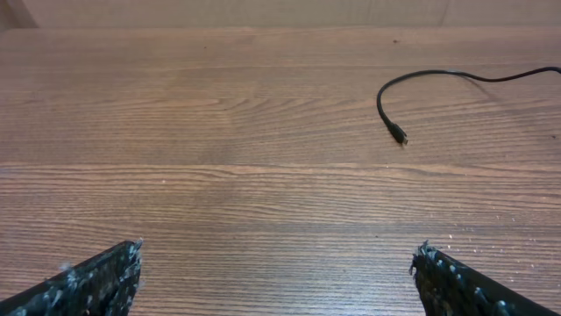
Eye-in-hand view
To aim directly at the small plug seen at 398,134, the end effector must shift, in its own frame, down.
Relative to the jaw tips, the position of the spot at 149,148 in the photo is higher.
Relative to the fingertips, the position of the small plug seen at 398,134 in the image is higher.
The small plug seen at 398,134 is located 27 centimeters from the end effector's fingertips.
